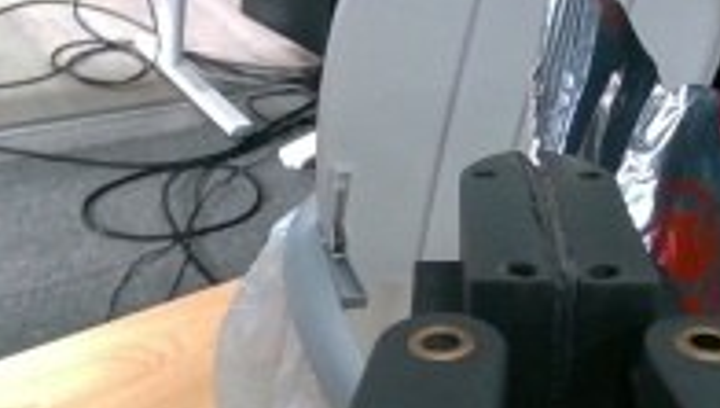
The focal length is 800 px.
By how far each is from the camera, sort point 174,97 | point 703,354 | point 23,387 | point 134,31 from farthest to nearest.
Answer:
point 134,31
point 174,97
point 23,387
point 703,354

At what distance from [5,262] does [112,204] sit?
0.25 metres

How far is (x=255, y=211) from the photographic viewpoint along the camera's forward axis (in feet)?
5.76

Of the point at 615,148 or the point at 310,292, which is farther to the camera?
the point at 310,292

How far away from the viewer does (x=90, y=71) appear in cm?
210.5

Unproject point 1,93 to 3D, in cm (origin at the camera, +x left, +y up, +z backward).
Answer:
(79.9, 24.8, -195.4)

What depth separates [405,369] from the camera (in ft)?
0.24

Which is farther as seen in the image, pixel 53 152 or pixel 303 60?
pixel 303 60

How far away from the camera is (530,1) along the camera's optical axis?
269 millimetres

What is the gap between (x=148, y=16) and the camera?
240.4 centimetres

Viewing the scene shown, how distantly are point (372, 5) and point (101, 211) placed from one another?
151.7cm

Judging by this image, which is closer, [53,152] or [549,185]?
[549,185]

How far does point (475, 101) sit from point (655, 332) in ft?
0.69

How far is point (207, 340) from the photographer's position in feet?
1.89

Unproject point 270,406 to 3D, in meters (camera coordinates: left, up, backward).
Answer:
(0.030, -0.071, -0.285)

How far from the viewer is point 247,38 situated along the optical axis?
2.42 m

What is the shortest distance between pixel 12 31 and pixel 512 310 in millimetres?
2341

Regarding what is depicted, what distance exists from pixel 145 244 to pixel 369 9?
1434 mm

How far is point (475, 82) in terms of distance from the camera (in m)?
0.28

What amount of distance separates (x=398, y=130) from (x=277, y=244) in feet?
0.20

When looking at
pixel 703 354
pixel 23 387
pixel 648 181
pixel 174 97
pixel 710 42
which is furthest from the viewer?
pixel 174 97

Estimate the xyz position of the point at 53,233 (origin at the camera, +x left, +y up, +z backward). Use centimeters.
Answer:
(56.7, -5.7, -159.8)

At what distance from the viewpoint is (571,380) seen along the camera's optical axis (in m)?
0.09
